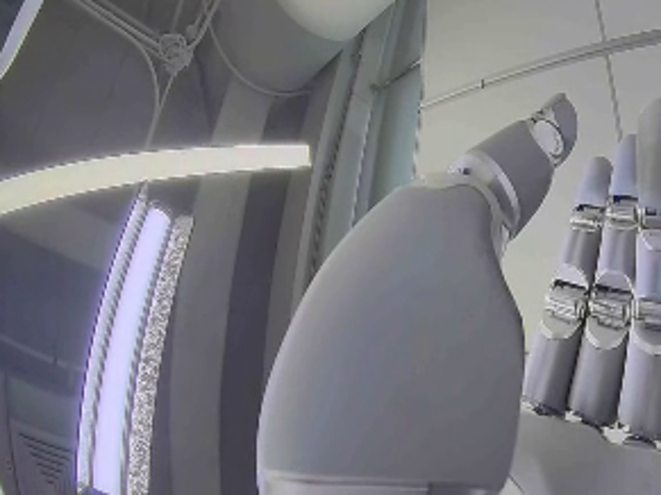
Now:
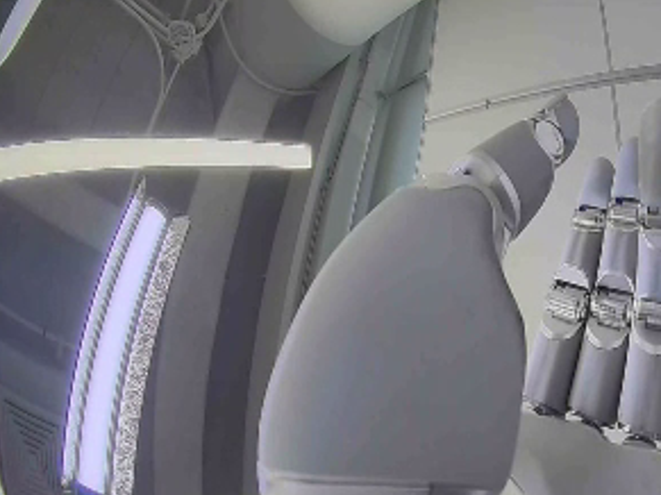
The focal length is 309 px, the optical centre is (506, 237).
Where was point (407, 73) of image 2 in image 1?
[400, 63]
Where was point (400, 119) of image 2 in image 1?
[397, 109]
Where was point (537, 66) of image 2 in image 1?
[530, 43]
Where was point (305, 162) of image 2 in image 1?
[304, 161]
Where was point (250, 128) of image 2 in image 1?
[248, 132]
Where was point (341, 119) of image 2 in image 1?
[338, 115]
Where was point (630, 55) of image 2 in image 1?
[623, 27]
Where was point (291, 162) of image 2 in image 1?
[290, 162]
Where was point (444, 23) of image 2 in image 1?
[434, 10]
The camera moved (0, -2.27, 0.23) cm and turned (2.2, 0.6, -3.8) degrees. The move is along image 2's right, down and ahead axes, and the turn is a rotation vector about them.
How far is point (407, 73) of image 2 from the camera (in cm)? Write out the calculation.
Same point in image 1: (400, 63)
Lens distortion: too large to triangulate
Estimated depth ≈ 209.6 cm
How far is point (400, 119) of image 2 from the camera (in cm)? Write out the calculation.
Same point in image 1: (397, 109)
Lens distortion: too large to triangulate
Estimated depth ≈ 200.5 cm
